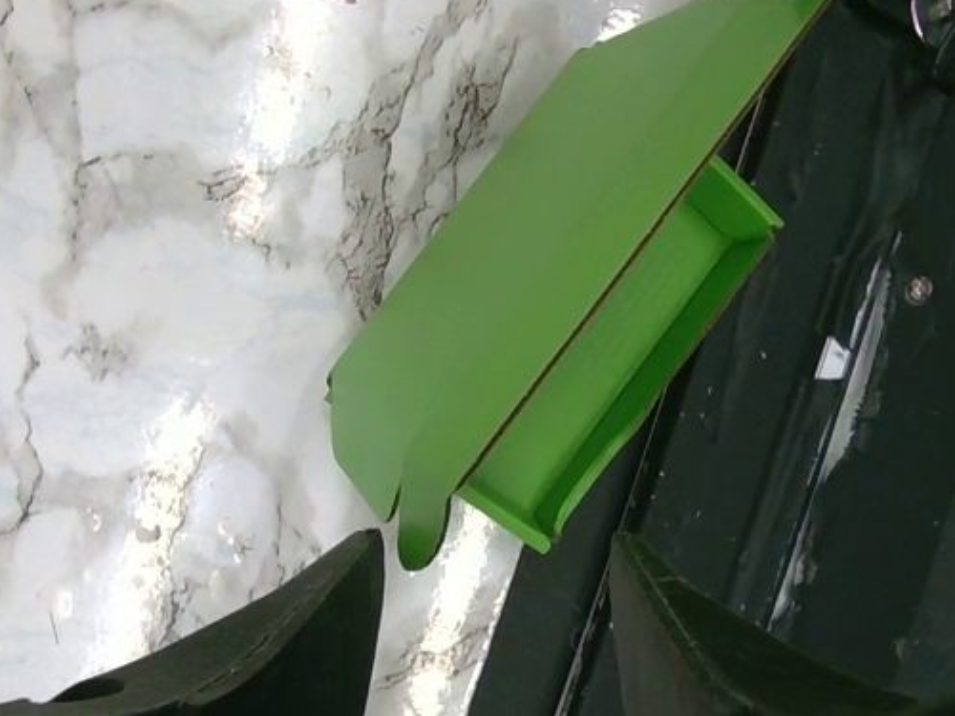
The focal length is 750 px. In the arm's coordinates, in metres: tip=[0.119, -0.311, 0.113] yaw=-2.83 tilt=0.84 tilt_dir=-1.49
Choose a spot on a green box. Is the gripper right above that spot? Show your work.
Green box: pixel (531, 335)
Going straight down, the gripper lands at: (435, 493)
Offset right in the image ~ 0.003 m
Offset up in the image ~ 0.040 m
Image right, in the arm's axes = (cos(yaw), sin(yaw)) = (cos(-2.83), sin(-2.83)) = (-0.952, -0.307)
Image up, in the arm's axes = (-sin(yaw), cos(yaw)) = (0.307, -0.952)
Move = offset right * image right + offset up * image up = 0.003 * (-0.952, -0.307) + 0.040 * (0.307, -0.952) = (0.009, -0.039) m
New position = tip + move = (0.119, -0.311) + (0.009, -0.039) = (0.128, -0.350) m
Length of the move = sqrt(0.009**2 + (-0.039)**2) = 0.040 m
Lined up (within 0.02 m)? 0.040 >= 0.02, so no
